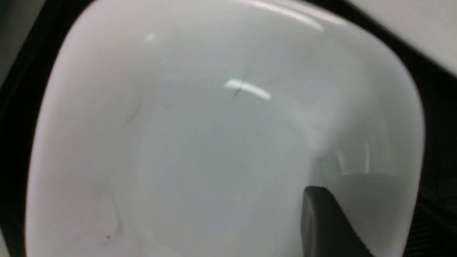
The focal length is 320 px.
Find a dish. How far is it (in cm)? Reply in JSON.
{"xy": [196, 142], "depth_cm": 13.7}
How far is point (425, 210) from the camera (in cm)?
12.2
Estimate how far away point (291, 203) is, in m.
0.13
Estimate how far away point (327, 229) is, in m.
0.09
